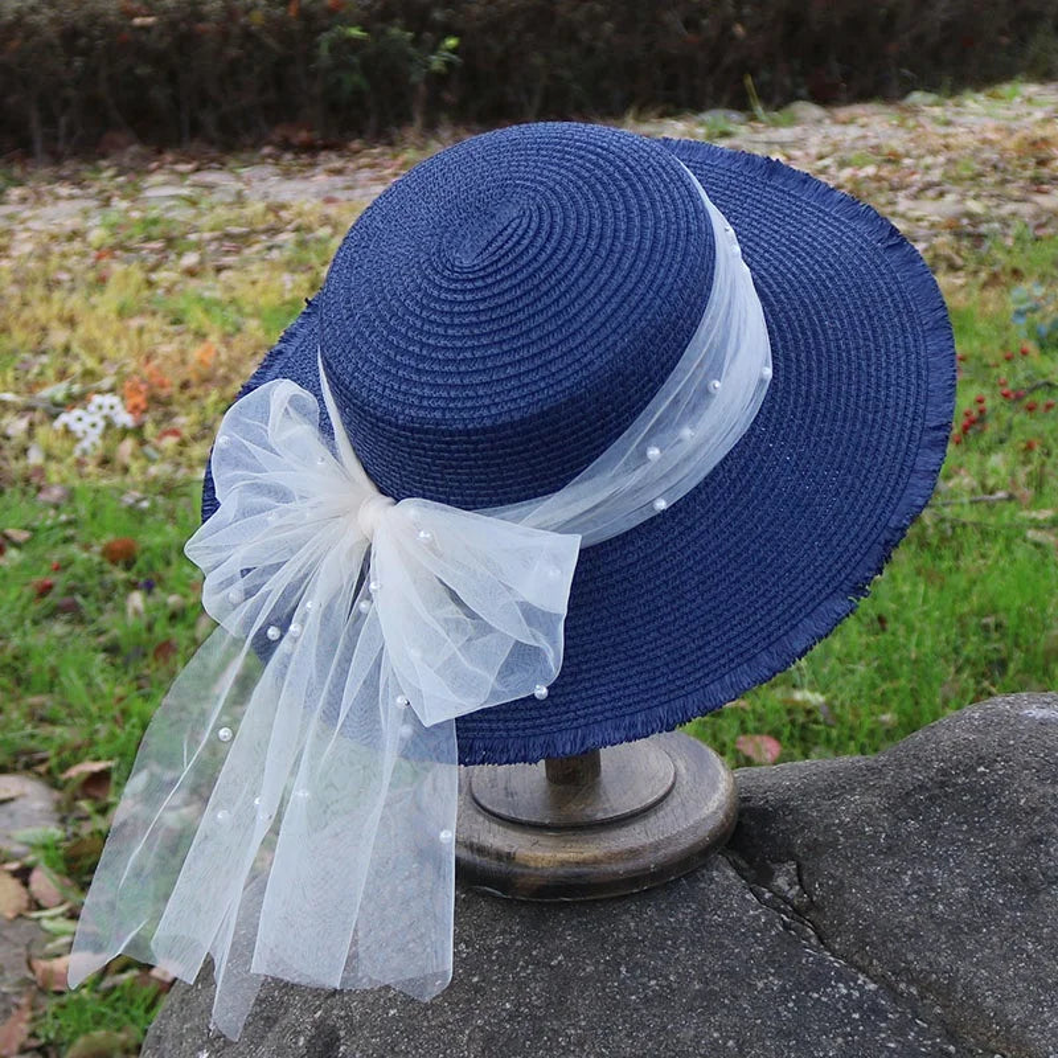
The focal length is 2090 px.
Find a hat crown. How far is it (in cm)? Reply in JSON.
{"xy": [513, 310], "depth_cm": 91.7}
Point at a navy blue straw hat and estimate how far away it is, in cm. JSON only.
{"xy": [574, 357], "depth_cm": 90.1}
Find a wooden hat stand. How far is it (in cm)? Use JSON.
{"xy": [594, 820], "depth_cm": 103.4}
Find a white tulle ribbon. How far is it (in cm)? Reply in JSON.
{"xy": [368, 679], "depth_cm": 93.6}
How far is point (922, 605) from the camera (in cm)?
153.6
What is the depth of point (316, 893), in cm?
91.7
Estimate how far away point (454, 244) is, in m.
0.944
